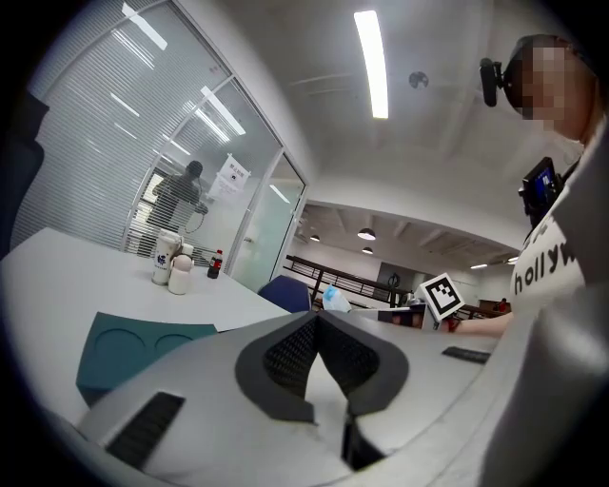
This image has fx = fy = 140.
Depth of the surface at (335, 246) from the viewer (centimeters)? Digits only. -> 472.5
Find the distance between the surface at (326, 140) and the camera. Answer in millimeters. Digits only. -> 2818
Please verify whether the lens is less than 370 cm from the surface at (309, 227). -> no
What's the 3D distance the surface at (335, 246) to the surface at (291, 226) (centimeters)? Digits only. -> 251.0
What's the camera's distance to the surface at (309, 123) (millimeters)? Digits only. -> 2197
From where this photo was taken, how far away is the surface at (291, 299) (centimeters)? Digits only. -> 106.4
